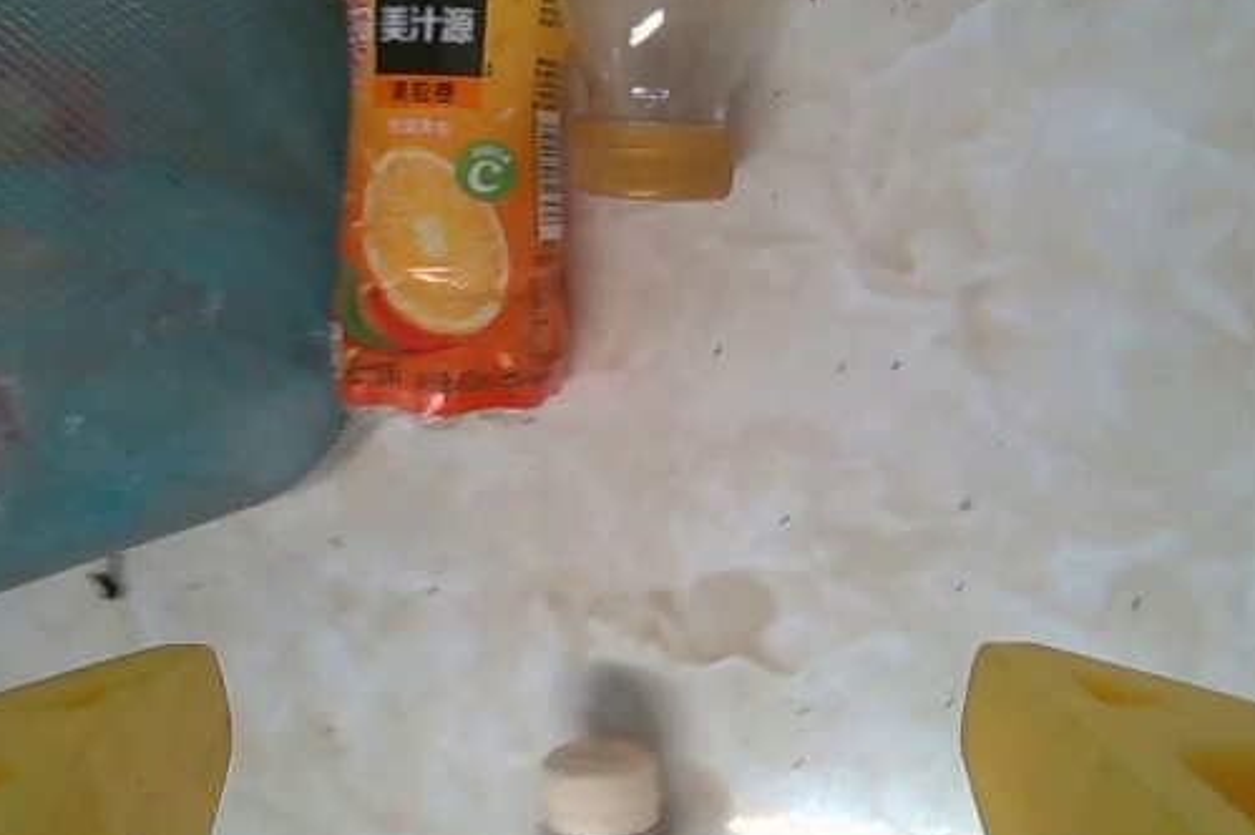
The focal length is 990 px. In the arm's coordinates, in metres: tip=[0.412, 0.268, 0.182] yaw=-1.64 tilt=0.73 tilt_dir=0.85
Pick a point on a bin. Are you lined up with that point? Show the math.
Bin: at (13, 210)
Spot straight below the gripper: (1003, 448)
Offset right in the picture ≈ -0.175 m
Offset up in the picture ≈ 0.056 m
Picture right, in the arm's axes = (cos(yaw), sin(yaw)) = (cos(-1.64), sin(-1.64)) = (-0.069, -0.998)
Picture up, in the arm's axes = (-sin(yaw), cos(yaw)) = (0.998, -0.069)
Move = offset right × picture right + offset up × picture up = -0.175 × (-0.069, -0.998) + 0.056 × (0.998, -0.069) = (0.068, 0.171) m
Goal = tip + move = (0.412, 0.268) + (0.068, 0.171) = (0.480, 0.439) m
Length of the move = √(0.068² + 0.171²) = 0.184 m
Lined up (within 0.02 m)? 0.184 ≥ 0.02, so no
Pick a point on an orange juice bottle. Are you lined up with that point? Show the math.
Orange juice bottle: at (443, 222)
Spot straight below the gripper: (1003, 448)
Offset right in the picture ≈ -0.118 m
Offset up in the picture ≈ 0.054 m
Picture right, in the arm's axes = (cos(yaw), sin(yaw)) = (cos(-1.64), sin(-1.64)) = (-0.069, -0.998)
Picture up, in the arm's axes = (-sin(yaw), cos(yaw)) = (0.998, -0.069)
Move = offset right × picture right + offset up × picture up = -0.118 × (-0.069, -0.998) + 0.054 × (0.998, -0.069) = (0.062, 0.114) m
Goal = tip + move = (0.412, 0.268) + (0.062, 0.114) = (0.474, 0.382) m
Length of the move = √(0.062² + 0.114²) = 0.130 m
Lined up (within 0.02 m)? 0.130 ≥ 0.02, so no
